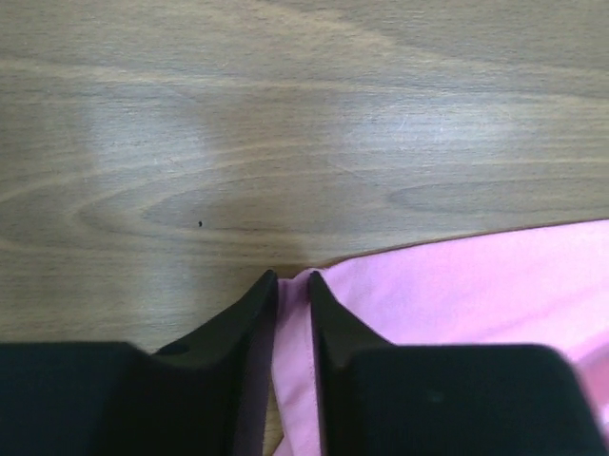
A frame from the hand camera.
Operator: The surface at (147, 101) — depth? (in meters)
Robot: 0.132
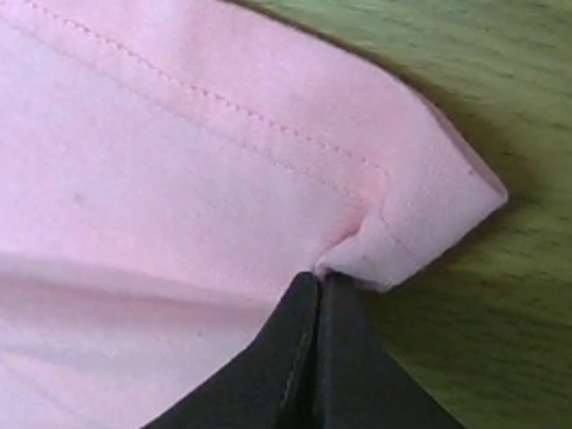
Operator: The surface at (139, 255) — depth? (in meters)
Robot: 0.169
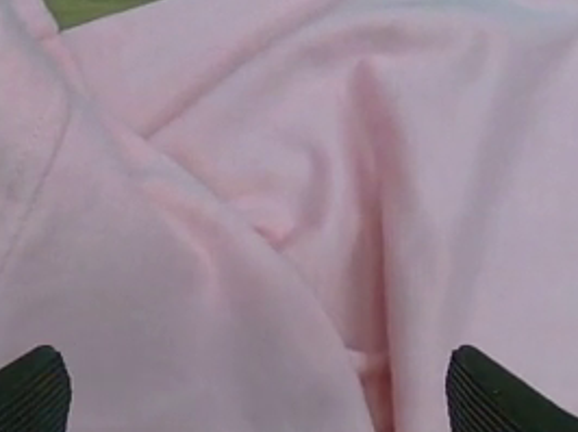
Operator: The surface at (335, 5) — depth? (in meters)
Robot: 0.270
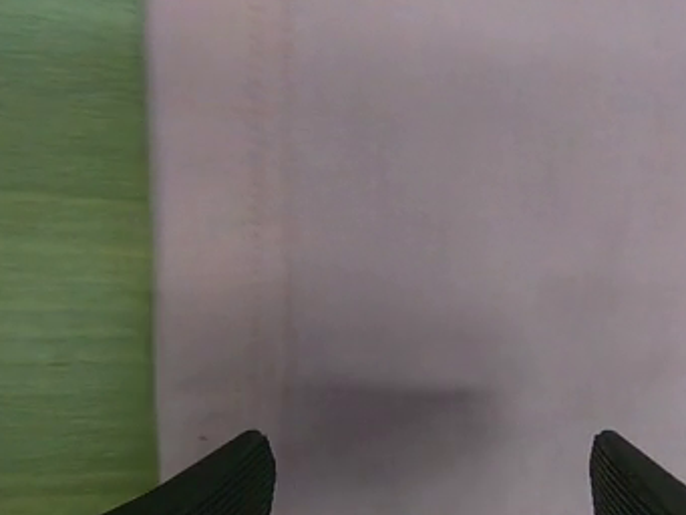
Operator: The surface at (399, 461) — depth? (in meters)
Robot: 0.170
